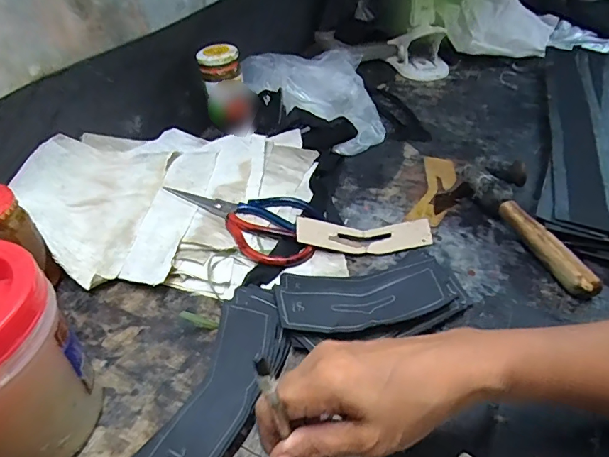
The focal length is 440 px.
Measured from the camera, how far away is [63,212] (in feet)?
1.636

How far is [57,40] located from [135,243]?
0.241m

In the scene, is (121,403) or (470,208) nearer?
(121,403)

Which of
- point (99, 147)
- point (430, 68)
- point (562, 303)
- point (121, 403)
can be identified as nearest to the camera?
point (121, 403)

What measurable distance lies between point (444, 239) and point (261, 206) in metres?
0.206

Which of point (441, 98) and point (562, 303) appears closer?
point (562, 303)

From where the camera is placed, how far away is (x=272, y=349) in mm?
370

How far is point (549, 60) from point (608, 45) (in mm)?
148

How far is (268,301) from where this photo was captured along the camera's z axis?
410 millimetres

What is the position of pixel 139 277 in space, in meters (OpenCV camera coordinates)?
(-0.165, 0.049, 0.444)

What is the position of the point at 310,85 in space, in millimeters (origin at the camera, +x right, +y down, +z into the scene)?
(10, -228, 706)

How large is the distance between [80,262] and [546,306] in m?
0.458

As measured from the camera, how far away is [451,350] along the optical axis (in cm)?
25.8

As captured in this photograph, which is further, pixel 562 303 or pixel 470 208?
pixel 470 208

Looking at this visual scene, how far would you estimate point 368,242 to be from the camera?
1.536ft

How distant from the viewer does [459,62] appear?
80.4cm

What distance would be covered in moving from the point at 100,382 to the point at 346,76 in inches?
21.32

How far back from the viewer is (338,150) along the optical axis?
1.985 ft

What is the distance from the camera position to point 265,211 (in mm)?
504

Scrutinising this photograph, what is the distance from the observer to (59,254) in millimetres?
450

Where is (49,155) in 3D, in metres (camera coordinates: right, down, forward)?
(-0.295, -0.084, 0.512)

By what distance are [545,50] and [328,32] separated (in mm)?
401

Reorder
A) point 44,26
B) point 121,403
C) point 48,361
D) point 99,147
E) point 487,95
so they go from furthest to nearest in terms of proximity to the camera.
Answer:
point 487,95 > point 99,147 > point 44,26 > point 121,403 > point 48,361
